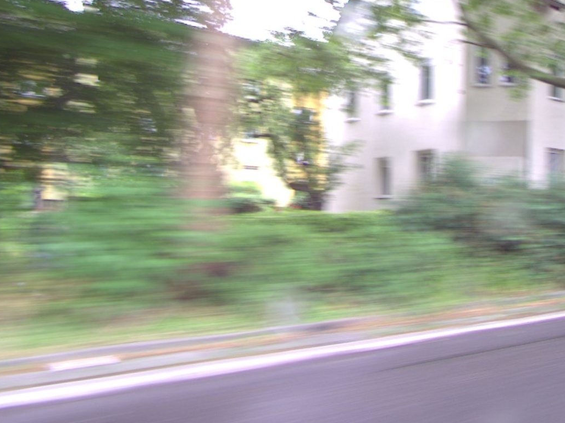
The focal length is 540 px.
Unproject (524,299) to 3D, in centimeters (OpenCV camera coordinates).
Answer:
(320, 111, 710)

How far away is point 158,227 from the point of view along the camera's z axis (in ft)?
18.0

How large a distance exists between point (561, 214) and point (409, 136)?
11975 millimetres

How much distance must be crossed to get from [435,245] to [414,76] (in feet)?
43.9

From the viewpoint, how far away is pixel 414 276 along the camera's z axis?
6584mm

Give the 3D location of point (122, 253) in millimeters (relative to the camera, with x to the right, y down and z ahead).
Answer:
(-1428, 360, 4911)

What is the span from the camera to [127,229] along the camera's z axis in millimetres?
5532

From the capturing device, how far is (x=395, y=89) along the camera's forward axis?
20.0 m

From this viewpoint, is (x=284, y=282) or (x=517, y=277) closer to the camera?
(x=284, y=282)

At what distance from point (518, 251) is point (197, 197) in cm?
484

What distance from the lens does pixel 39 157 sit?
10.5m

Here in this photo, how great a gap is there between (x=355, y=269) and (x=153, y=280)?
2399mm

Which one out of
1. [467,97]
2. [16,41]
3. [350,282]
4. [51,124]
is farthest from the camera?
[467,97]

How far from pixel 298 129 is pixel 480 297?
45.9 feet

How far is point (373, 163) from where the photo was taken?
21187 millimetres

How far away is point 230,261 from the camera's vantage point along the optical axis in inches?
228

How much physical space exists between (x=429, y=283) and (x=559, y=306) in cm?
171

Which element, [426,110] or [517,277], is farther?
[426,110]

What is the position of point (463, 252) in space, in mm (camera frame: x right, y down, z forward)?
(2804, 606, 8343)

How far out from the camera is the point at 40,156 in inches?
429

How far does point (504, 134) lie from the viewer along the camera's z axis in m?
16.5

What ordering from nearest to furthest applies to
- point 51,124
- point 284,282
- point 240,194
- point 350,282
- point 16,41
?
point 284,282 → point 350,282 → point 16,41 → point 51,124 → point 240,194
